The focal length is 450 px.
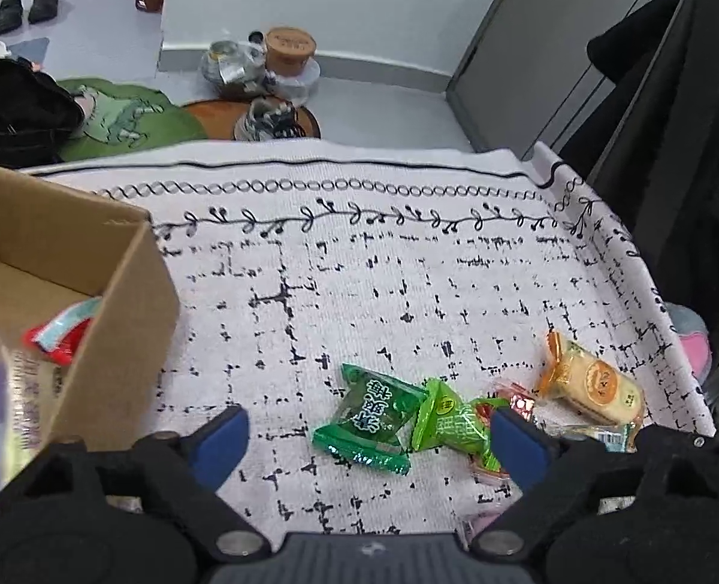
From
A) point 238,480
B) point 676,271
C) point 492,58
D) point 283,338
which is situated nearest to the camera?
point 238,480

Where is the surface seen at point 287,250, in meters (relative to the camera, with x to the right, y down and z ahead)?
(-0.048, -0.028, 0.296)

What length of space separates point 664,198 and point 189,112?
1027 mm

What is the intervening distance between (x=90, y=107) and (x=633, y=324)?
1.20m

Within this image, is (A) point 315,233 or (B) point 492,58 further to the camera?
(B) point 492,58

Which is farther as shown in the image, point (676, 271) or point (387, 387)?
point (676, 271)

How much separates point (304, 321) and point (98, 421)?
0.472 feet

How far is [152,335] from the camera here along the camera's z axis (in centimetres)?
19.5

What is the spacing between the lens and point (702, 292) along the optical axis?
322 mm

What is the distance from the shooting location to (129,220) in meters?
0.18

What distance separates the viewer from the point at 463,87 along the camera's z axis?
1.29 metres

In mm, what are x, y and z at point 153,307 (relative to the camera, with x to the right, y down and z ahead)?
(-95, 7, 191)

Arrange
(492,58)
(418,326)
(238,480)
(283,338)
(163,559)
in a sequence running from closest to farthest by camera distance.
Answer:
1. (163,559)
2. (238,480)
3. (283,338)
4. (418,326)
5. (492,58)

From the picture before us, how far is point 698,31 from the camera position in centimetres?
25.8

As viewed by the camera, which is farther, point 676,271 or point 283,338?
point 676,271

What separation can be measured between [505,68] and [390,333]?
1119 mm

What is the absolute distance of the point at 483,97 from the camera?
1.21 metres

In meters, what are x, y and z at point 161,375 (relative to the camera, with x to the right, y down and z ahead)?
(-0.114, 0.047, 0.235)

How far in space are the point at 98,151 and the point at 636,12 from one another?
1047 millimetres

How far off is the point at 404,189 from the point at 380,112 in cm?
97.0

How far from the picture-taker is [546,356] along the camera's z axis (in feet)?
1.01

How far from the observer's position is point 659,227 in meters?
0.31

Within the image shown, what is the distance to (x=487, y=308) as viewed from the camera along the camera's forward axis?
31.1cm
